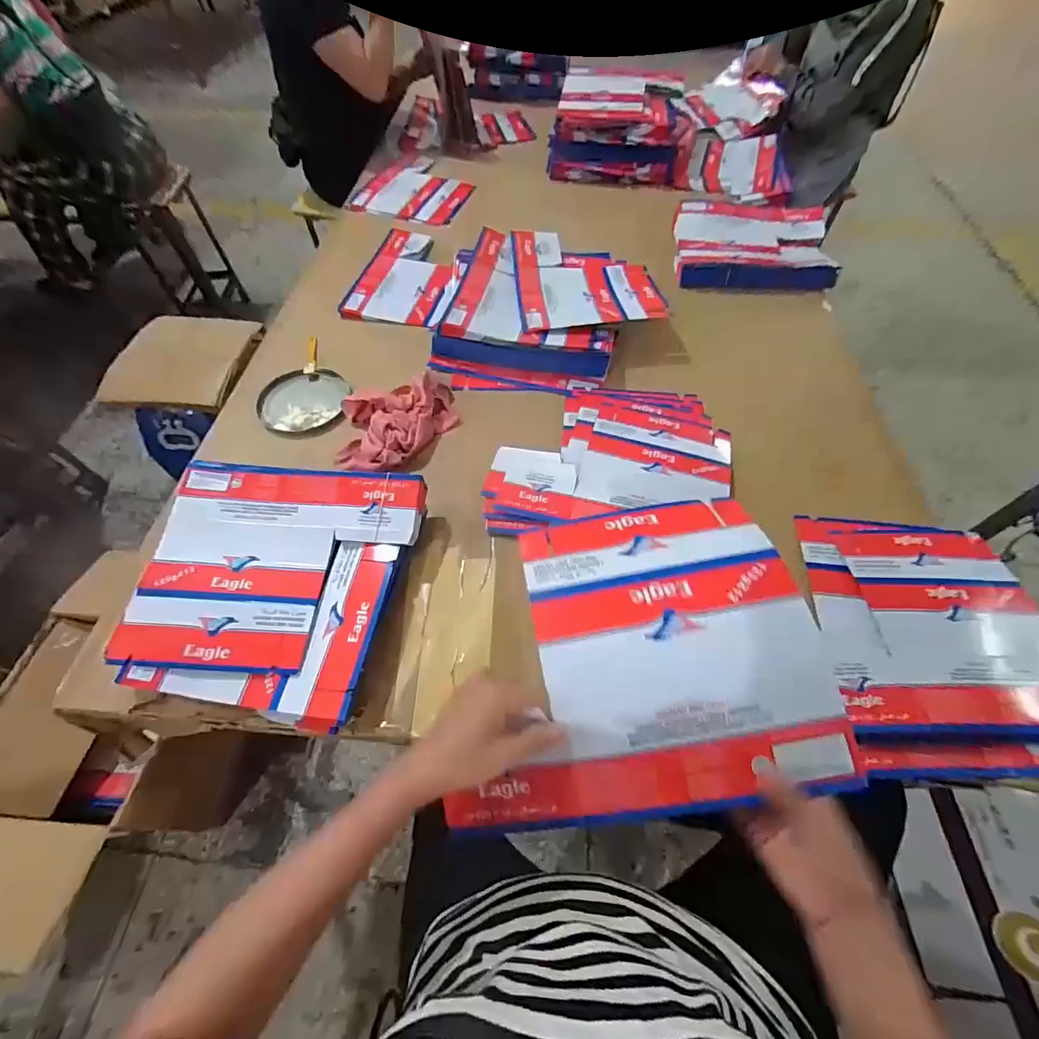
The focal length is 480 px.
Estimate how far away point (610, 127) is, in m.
1.282
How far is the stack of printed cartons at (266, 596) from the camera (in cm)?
67.6
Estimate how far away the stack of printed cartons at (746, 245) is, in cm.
110.4
